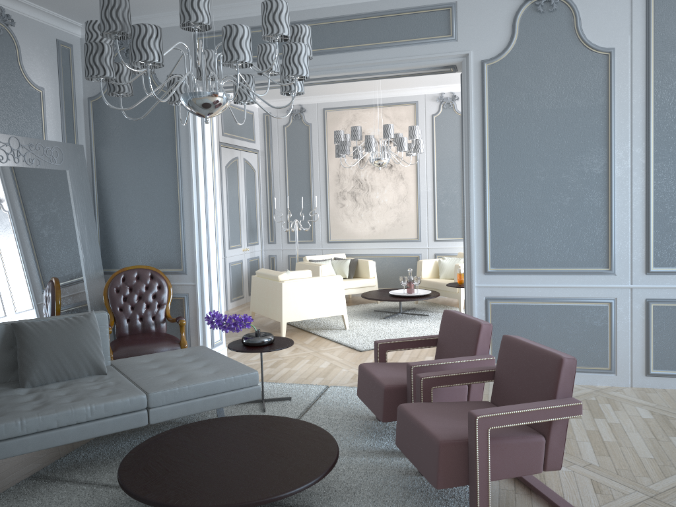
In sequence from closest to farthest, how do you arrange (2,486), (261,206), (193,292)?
(2,486), (193,292), (261,206)

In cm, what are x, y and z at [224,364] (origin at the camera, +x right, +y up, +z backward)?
(-64, -68, -329)

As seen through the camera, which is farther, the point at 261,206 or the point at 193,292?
the point at 261,206

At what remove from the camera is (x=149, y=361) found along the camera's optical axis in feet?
11.3

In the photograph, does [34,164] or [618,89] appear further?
[34,164]

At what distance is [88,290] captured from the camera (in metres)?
4.52

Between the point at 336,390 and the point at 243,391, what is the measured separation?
0.97 metres

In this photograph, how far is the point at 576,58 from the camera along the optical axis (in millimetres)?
3770

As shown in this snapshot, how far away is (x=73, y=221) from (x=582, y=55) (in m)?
3.81

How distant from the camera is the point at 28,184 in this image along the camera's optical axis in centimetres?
410

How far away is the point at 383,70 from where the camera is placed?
4155 millimetres

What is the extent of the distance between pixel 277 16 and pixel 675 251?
2900 mm

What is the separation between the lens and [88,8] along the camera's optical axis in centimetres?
431

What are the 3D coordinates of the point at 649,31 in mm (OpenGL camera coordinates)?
(1937, 1316, -3635)

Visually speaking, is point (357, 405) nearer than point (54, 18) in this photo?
Yes

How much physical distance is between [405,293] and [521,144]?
2.96m

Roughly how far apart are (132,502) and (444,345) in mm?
1744

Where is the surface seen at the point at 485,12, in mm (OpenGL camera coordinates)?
(983, 1539, -3899)

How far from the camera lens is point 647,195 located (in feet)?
12.2

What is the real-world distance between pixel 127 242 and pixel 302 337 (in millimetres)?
1846

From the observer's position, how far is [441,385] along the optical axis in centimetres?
263

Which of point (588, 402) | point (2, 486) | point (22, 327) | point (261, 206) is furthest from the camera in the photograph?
point (261, 206)

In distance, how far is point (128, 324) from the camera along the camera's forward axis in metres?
4.38
